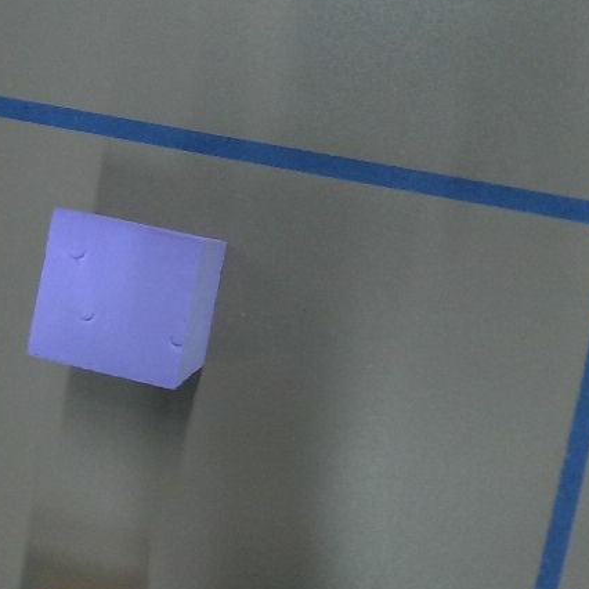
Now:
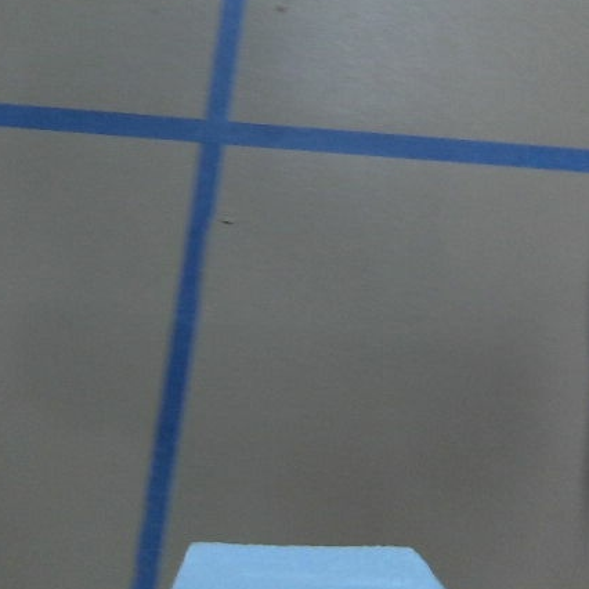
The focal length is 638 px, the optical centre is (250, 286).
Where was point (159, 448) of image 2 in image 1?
out of view
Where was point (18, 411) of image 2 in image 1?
out of view
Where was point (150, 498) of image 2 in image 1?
out of view
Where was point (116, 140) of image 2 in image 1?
out of view
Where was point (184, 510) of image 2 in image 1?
out of view
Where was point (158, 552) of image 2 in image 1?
out of view
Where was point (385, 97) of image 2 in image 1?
out of view
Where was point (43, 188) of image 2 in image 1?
out of view
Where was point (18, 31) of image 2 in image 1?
out of view
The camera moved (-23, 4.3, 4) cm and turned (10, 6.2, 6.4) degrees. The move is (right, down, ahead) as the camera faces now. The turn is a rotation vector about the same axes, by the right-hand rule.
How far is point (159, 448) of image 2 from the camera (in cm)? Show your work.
In image 1: out of view, so can't triangulate
Estimated depth ≈ 25.2 cm
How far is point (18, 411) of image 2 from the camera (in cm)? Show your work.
In image 1: out of view, so can't triangulate
Estimated depth ≈ 25.5 cm
